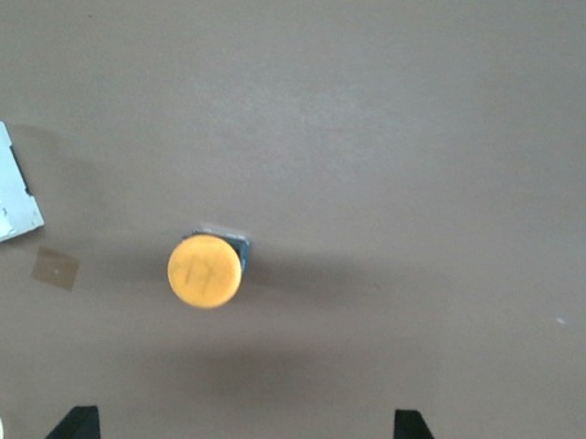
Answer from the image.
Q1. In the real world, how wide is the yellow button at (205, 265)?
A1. 3.9 cm.

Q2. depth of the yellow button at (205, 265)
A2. 26.5 cm.

